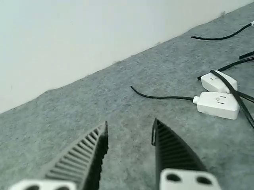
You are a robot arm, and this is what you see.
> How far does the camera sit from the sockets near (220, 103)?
23.4 cm
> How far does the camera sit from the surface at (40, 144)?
30.8 cm
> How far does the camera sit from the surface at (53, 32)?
38.5 cm
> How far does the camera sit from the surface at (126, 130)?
27.3 cm
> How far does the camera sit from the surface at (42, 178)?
7.7 cm
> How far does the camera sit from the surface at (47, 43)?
39.3 cm
